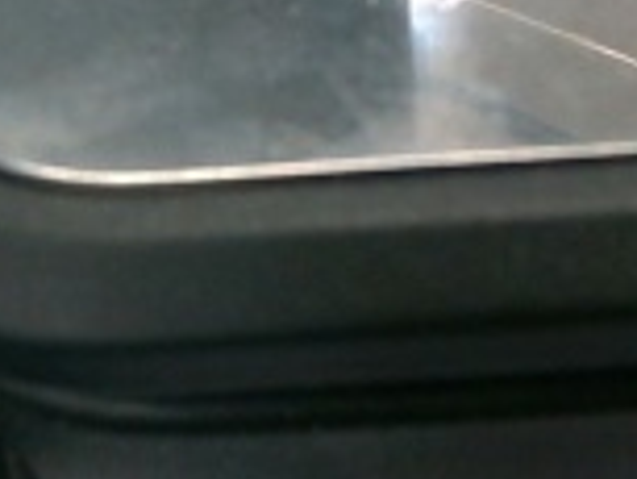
If I drew a straight line from the surface at 210,260 to the surface at 330,251, how long would it be (meters)?
0.007 meters

At what distance from the camera does the surface at 330,251 appear (meters)?
0.056 meters

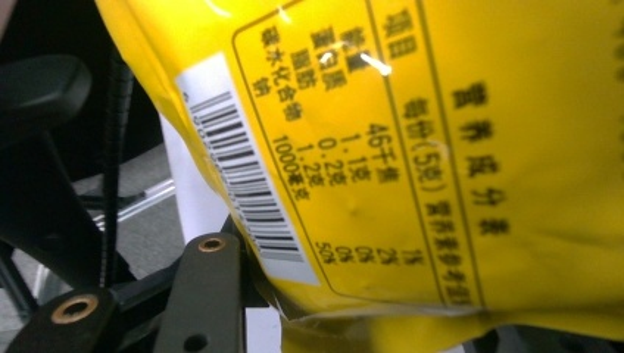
If I drew a straight line from the surface at 149,234 to the surface at 16,281, how long would it be (meters)?
0.406 meters

At what distance from the camera does the surface at 77,274 appear (meters)?
0.298 meters

